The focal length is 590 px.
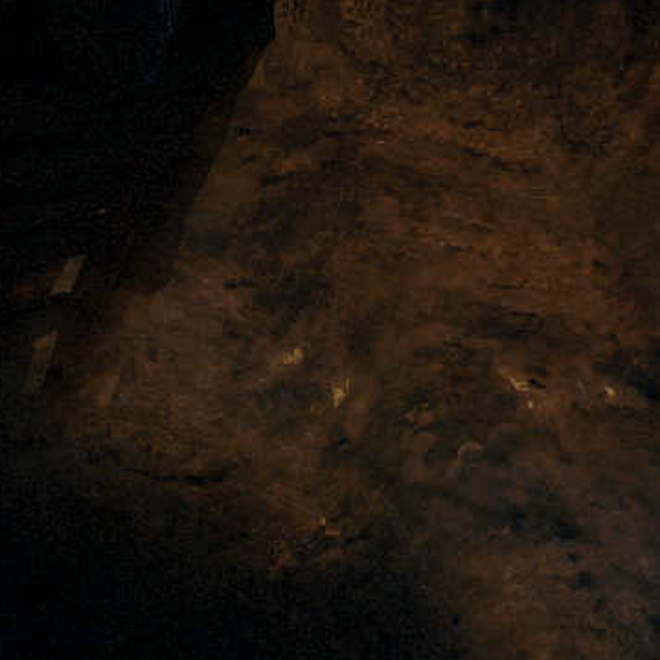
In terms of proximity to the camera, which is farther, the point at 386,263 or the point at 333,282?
the point at 333,282

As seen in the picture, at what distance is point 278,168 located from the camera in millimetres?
5132

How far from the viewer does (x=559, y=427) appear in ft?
17.8

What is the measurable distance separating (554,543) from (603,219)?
3120 mm

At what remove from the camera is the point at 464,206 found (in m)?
4.67

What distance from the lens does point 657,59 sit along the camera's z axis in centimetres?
378

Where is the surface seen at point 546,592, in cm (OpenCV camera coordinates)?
(183, 220, 522)

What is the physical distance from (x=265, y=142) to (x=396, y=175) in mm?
1189

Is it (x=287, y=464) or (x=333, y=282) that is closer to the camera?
(x=287, y=464)

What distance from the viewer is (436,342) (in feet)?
16.8

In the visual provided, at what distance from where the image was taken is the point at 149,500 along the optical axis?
390 centimetres

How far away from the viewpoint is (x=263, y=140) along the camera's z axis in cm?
506

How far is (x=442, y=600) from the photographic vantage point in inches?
176

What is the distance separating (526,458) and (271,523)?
8.60ft

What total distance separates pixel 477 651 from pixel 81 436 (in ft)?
10.1

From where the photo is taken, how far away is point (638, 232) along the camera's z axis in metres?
4.48

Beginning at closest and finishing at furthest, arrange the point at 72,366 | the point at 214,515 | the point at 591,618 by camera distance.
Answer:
1. the point at 72,366
2. the point at 214,515
3. the point at 591,618

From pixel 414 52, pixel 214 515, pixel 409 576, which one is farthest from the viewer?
pixel 414 52

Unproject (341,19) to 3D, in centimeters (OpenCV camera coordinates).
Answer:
(9, -257, 465)

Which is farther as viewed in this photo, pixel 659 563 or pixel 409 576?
pixel 659 563

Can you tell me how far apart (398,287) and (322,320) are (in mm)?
899

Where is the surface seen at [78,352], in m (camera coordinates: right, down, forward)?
(-1.59, 0.13, 3.73)

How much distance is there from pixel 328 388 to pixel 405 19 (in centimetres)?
326
